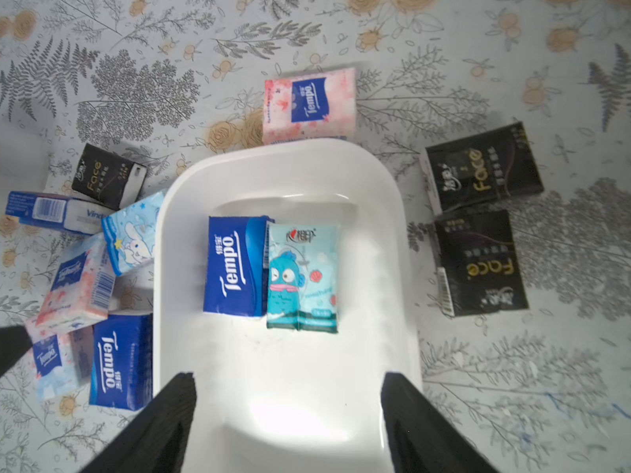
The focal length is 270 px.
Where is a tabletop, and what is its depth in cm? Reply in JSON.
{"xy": [528, 389], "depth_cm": 18.1}
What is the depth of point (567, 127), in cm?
19.0
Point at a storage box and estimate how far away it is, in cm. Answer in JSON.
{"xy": [282, 163], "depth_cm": 18.6}
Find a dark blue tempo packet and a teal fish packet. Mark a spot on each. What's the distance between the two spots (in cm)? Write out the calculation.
Dark blue tempo packet: at (234, 266), depth ≈ 20.1 cm
Teal fish packet: at (302, 274), depth ≈ 18.9 cm
Offset across the image ≈ 5.1 cm
Depth offset = 20.1 − 18.9 = 1.2 cm
Total distance = √(offset across the image² + depth offset²) = √(5.1² + 1.2²) = 5.2 cm
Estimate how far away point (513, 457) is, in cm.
17.9
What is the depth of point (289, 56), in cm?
24.7
